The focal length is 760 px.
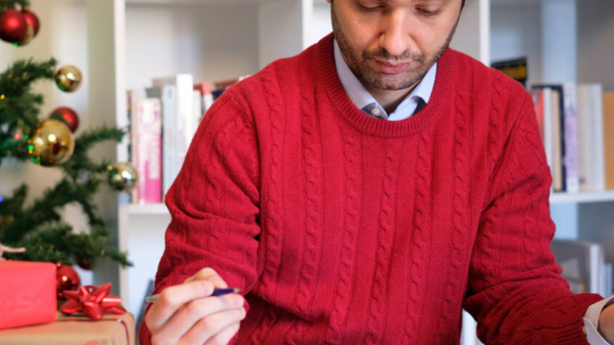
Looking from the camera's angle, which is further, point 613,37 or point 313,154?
point 613,37

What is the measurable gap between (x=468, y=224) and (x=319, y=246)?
22 centimetres

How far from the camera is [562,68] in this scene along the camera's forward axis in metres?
2.32

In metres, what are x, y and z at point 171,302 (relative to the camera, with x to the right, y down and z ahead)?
(-0.13, 0.13, 0.75)

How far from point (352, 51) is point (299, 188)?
21 cm

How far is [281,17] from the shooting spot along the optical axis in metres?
1.95

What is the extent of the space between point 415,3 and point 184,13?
1.16m

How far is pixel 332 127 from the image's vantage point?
114 cm

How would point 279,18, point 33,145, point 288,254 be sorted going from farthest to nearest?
point 279,18, point 33,145, point 288,254

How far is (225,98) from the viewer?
1152mm

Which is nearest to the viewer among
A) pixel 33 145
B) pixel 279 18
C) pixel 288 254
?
pixel 288 254

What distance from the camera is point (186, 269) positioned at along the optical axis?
3.18ft

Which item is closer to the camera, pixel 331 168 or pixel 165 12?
pixel 331 168

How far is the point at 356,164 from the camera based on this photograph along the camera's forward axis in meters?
1.14

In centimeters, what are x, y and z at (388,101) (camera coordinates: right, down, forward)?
(13, -11, 119)

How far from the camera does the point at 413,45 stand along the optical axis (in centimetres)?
105

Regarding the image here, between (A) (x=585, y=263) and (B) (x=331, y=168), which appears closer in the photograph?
(B) (x=331, y=168)

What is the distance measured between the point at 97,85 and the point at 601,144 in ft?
4.35

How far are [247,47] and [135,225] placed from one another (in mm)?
583

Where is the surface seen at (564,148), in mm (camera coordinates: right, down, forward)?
(676, -63, 2053)

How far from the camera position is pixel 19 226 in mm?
1712

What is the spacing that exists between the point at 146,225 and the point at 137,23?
1.81 feet

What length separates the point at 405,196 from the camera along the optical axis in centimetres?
115
